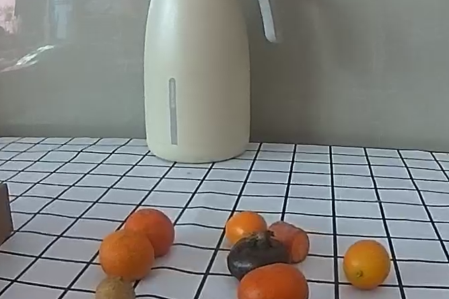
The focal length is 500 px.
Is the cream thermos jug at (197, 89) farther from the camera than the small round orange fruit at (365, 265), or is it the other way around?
The cream thermos jug.
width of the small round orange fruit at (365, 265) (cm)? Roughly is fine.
Approximately 3 cm.
